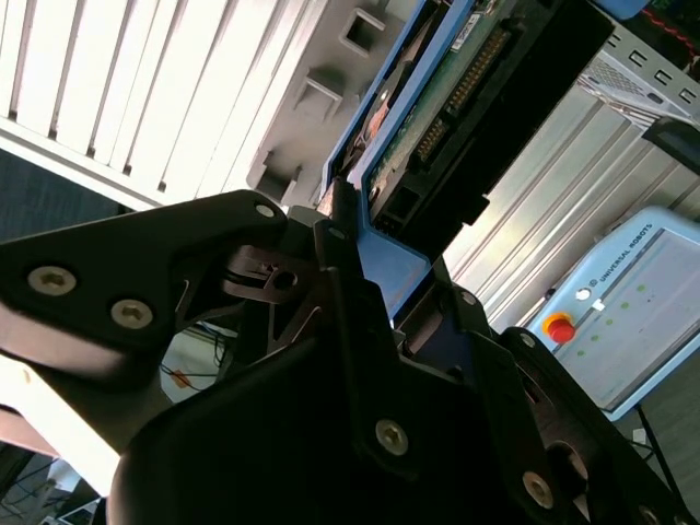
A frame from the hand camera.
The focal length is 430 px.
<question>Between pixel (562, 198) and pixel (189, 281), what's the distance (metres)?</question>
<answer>approximately 0.485 metres</answer>
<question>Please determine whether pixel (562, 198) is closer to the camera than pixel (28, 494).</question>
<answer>yes</answer>
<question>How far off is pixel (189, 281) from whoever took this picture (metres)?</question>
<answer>approximately 0.094 metres</answer>
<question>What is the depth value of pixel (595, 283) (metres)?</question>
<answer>approximately 0.497 metres</answer>
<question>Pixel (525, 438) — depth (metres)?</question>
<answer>approximately 0.079 metres</answer>
